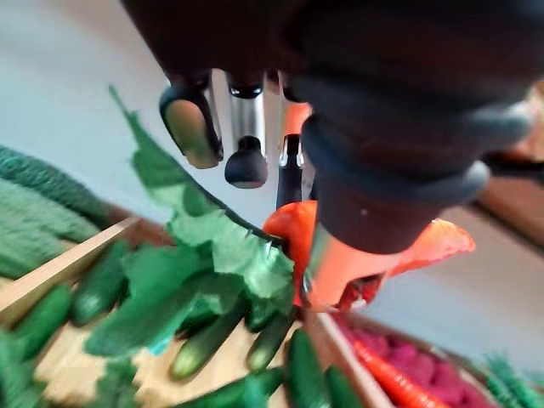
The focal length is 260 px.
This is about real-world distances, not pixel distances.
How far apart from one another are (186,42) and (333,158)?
0.048m

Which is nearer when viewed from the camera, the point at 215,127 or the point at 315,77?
the point at 315,77

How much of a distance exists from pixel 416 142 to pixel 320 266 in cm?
5.1

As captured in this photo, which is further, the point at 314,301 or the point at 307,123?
the point at 314,301

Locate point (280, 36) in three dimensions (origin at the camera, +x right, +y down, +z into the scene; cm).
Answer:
(0.0, -3.8, 5.5)

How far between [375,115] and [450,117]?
0.013 meters

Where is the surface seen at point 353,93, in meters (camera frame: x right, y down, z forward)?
(0.015, -0.023, 0.051)

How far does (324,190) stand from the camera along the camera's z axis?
0.069m

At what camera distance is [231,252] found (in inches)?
4.56

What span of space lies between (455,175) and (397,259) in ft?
0.103

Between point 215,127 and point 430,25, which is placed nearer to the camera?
point 430,25

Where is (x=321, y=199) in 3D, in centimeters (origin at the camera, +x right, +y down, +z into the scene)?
(1.2, -0.3, 7.2)

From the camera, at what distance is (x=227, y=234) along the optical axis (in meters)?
0.118

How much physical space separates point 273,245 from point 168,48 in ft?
0.263

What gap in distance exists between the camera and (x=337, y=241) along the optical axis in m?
0.076

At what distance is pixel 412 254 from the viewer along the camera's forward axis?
134mm

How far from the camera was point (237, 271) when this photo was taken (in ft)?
0.371

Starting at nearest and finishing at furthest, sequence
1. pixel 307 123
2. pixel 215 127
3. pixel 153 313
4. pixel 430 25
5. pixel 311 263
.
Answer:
pixel 430 25 → pixel 307 123 → pixel 311 263 → pixel 215 127 → pixel 153 313

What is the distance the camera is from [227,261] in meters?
0.116

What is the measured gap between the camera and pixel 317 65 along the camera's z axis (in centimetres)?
5.5

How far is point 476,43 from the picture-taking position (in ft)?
0.130

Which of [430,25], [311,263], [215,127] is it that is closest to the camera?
[430,25]
